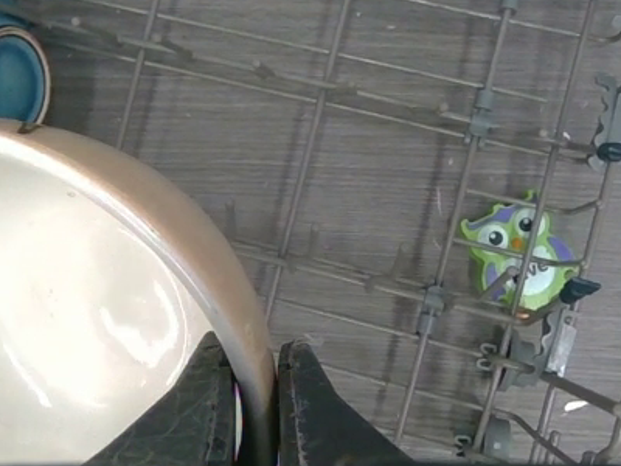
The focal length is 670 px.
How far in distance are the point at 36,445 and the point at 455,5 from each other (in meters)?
0.359

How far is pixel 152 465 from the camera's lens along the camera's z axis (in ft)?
0.253

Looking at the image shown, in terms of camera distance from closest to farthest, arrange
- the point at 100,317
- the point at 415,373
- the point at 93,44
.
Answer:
1. the point at 100,317
2. the point at 415,373
3. the point at 93,44

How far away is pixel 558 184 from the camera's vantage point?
414 millimetres

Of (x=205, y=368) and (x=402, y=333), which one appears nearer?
(x=205, y=368)

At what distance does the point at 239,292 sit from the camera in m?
0.118

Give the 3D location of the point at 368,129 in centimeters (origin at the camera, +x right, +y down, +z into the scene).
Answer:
(3.5, -6.3, 42.0)

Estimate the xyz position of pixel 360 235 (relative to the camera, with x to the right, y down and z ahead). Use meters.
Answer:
(0.030, 0.002, 0.415)

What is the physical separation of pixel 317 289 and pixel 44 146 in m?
0.313

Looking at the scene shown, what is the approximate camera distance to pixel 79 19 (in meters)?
0.430

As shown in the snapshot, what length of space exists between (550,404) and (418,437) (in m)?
0.080

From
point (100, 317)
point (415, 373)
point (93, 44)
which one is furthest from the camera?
point (93, 44)

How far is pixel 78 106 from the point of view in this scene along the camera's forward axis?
0.427 m

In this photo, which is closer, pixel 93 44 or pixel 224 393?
pixel 224 393

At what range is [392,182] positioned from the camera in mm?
417

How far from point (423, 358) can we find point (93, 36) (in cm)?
28.9

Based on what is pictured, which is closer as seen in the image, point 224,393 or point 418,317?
point 224,393

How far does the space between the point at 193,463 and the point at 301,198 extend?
0.344 metres

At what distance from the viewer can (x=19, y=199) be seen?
151mm

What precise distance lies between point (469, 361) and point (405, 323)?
0.044 meters

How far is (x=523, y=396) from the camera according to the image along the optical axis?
1.325ft

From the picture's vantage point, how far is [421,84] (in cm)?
42.2

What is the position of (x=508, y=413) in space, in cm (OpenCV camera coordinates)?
(11.6, 10.7, 39.5)
